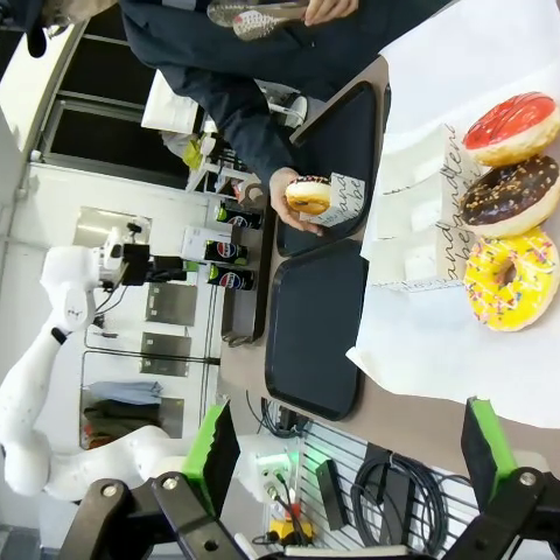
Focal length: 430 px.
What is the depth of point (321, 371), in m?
0.625
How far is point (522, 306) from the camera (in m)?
0.309
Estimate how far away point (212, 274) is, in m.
0.902
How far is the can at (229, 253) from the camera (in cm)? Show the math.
Real span ≈ 9.4 cm
Edge pixels: (205, 249), (247, 256)
Span in the image = sqrt((247 - 205)^2 + (256 - 249)^2) = 43 px
Distance = focal length * real span / span in the image = 430 * 9.4 / 43 = 94.0 cm
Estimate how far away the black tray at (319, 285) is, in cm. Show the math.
Real span ≈ 25.4 cm
Edge pixels: (312, 412), (319, 249)
Span in the image = sqrt((319 - 312)^2 + (412 - 249)^2) = 163 px
Distance = focal length * real span / span in the image = 430 * 25.4 / 163 = 67.0 cm
